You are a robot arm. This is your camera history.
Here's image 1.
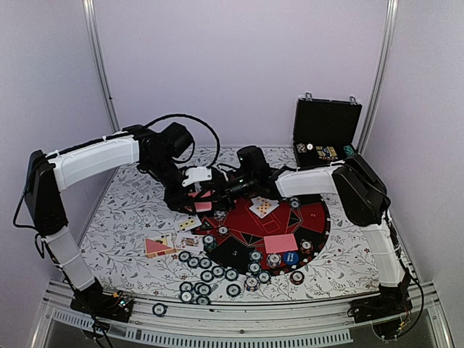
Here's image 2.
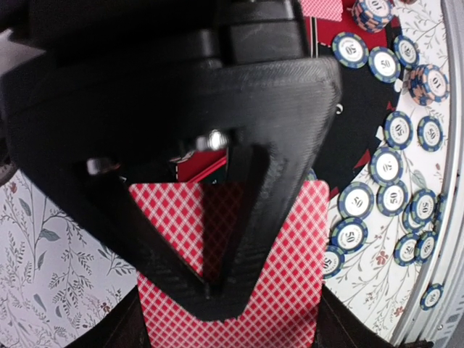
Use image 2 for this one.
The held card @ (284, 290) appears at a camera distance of 3 inches.
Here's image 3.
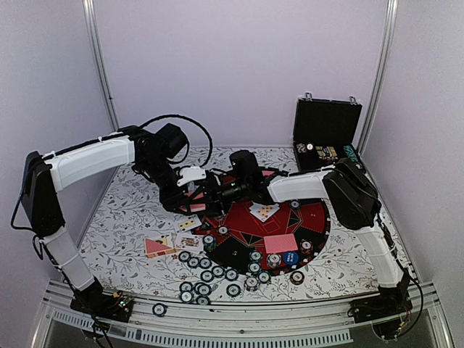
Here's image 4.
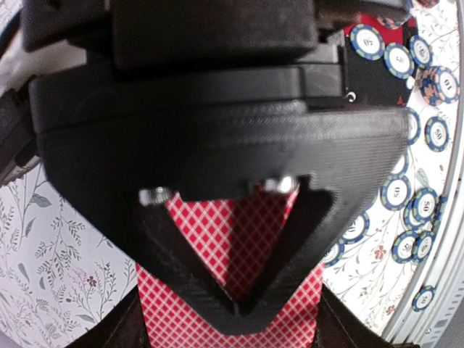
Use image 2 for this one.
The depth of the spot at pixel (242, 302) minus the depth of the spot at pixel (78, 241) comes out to -7 inches.
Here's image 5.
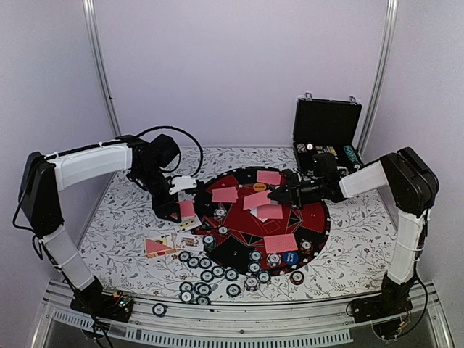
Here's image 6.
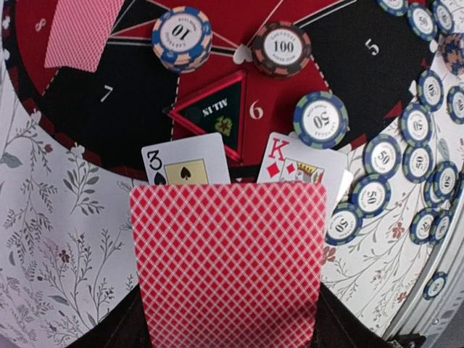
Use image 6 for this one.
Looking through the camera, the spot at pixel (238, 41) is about 7 inches away.
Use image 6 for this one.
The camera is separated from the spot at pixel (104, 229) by 8 inches.
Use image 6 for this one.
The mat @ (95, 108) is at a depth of 7 inches.
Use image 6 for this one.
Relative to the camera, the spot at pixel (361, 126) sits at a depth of 7 inches.
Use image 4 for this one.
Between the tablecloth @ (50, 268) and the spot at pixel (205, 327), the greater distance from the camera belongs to the tablecloth @ (50, 268).
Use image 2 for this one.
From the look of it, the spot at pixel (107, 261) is 9 inches from the camera.
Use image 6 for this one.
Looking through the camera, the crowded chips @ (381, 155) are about 7 inches away.
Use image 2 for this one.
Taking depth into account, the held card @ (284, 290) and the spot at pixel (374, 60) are 9 inches apart.
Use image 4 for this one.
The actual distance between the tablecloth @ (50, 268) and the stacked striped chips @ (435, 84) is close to 19 inches.
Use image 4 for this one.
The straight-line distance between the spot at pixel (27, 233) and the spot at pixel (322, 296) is 13 inches.
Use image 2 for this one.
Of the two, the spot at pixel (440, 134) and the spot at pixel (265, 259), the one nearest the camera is the spot at pixel (265, 259).
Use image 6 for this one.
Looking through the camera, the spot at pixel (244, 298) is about 3 inches away.
